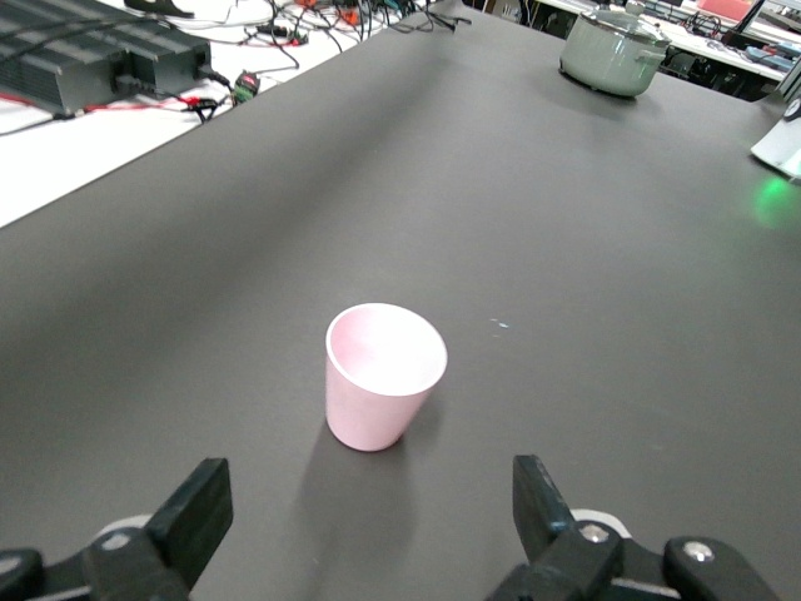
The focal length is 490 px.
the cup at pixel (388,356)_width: 71 mm
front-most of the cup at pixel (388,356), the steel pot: The cup
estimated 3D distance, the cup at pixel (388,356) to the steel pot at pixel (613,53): 1152 mm
